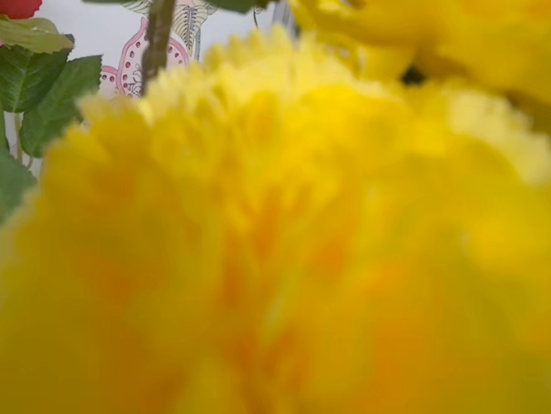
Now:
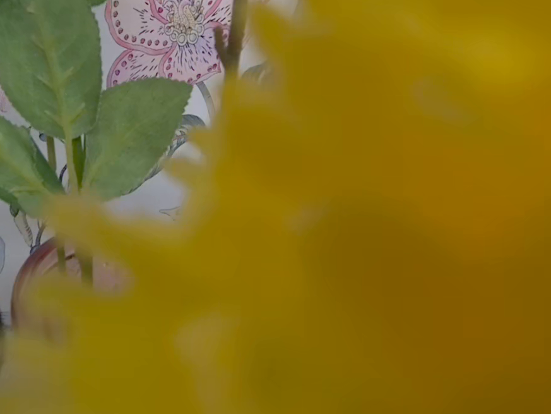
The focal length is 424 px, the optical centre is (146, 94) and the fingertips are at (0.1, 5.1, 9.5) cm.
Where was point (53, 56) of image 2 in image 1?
[5, 217]
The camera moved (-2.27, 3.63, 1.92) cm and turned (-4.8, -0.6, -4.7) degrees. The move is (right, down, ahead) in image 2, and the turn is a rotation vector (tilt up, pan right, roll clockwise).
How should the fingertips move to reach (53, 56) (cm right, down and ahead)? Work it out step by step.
In image 1: (5, 217)
Lens distortion: small, but non-square pixels can throw off triangulation
Depth by eye: about 14.1 cm
Right of the camera = (x - centre x) * depth / focal length = (53 - 146) * 14.1 / 424 = -3.1 cm
Down from the camera = (y - centre y) * depth / focal length = (56 - 94) * 14.1 / 424 = -1.3 cm
Offset = (right, down, depth) - fingertips = (-3.1, -1.3, 14.1) - (0.1, 5.1, 9.5) = (-3.2, -6.4, 4.6) cm
Between the fingers? no
